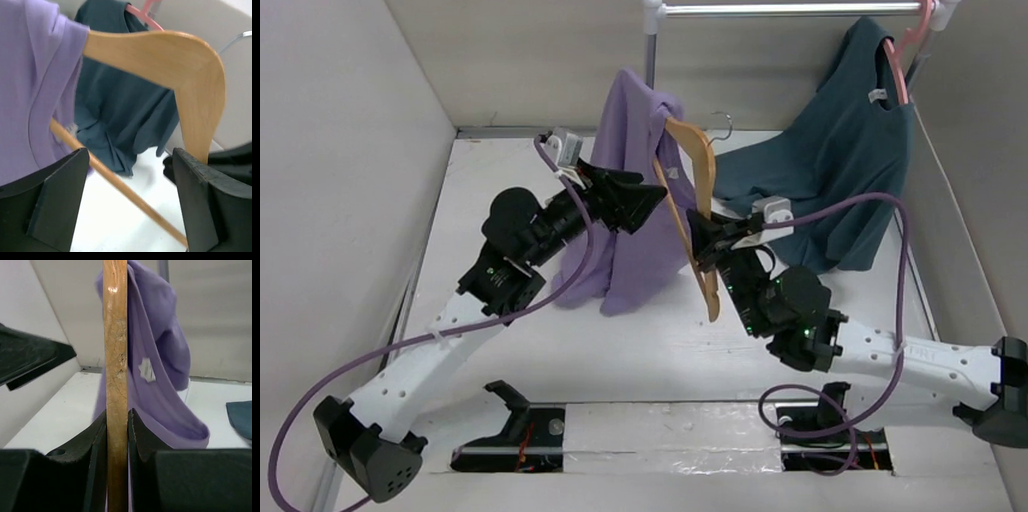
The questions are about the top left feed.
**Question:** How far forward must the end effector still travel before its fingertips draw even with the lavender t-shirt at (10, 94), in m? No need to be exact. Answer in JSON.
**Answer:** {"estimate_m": 0.05}

